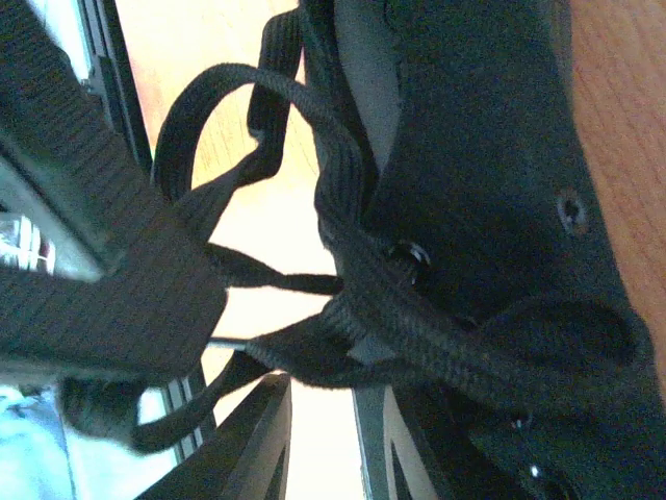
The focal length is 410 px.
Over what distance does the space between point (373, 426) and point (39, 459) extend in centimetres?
88.0

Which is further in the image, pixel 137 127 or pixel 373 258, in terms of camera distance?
pixel 137 127

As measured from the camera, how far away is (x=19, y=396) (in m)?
0.82

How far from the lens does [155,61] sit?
28.3 centimetres

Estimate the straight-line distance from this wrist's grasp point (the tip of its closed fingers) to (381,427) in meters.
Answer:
0.03

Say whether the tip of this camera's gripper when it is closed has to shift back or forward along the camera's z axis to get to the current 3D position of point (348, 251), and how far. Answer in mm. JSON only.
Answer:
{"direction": "back", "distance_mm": 27}

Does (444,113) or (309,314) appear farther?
(309,314)

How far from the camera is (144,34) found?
0.29m

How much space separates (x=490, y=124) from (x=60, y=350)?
0.247 ft

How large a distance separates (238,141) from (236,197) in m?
0.03

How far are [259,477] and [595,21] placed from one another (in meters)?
0.12

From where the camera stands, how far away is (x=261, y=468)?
0.208 ft

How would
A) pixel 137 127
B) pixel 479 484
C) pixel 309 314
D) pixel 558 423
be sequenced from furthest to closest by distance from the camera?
pixel 137 127 → pixel 309 314 → pixel 558 423 → pixel 479 484

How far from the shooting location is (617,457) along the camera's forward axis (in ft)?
0.23

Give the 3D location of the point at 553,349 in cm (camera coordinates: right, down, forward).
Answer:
(3.8, 1.7, 7.0)

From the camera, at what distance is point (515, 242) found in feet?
0.25

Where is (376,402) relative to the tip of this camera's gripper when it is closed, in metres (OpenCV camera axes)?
(0.011, 0.011, 0.023)

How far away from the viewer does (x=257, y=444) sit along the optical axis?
0.199ft

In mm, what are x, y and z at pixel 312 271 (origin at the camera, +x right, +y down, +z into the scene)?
(-9, 10, 184)

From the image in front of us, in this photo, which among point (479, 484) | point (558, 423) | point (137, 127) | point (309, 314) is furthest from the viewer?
point (137, 127)

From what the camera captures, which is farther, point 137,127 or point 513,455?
point 137,127

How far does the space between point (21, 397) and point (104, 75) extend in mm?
783

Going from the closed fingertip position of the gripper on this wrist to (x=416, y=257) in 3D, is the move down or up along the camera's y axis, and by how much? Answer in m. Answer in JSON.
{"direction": "up", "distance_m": 0.032}

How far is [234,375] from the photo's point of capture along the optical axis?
8.1 centimetres

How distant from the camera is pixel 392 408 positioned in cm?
8.2

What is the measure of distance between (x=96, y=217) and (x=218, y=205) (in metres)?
0.03

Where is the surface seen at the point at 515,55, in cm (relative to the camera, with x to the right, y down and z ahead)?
(3.5, -3.7, 7.7)
